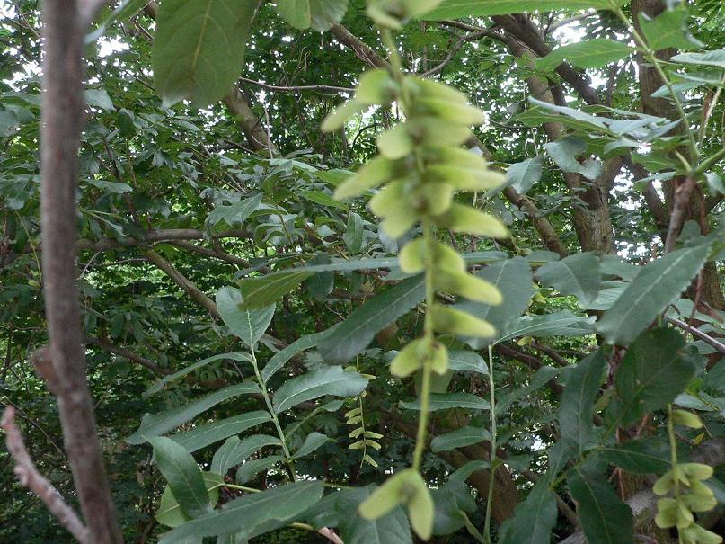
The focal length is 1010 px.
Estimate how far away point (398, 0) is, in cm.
28.1
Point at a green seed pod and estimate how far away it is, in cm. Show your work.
Position in the image: (471, 222)
Opposite edges: (434, 217), (508, 231)
Size in the image = sqrt((508 - 434)**2 + (231 - 217)**2) = 75 px
Real size ~ 2.1 cm
Distance from the camera = focal length * real size / size in the image = 1010 * 2.1 / 75 = 28.3 cm
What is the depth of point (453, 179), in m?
0.276
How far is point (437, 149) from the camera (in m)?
0.280
